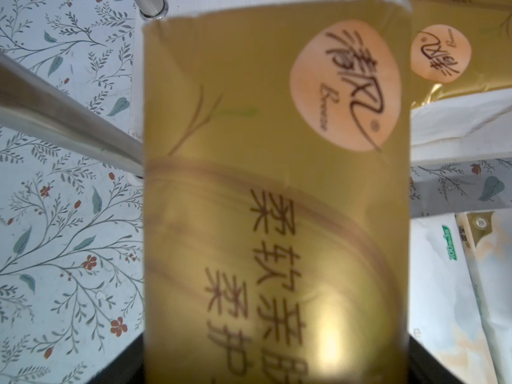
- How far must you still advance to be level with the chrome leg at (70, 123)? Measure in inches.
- The gripper's remaining advance to be level with the chrome leg at (70, 123) is 2.2in.
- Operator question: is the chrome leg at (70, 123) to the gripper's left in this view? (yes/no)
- Yes
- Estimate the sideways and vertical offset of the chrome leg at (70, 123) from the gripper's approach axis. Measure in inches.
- The sideways and vertical offset from the gripper's axis to the chrome leg at (70, 123) is 4.4in left and 2.6in up.
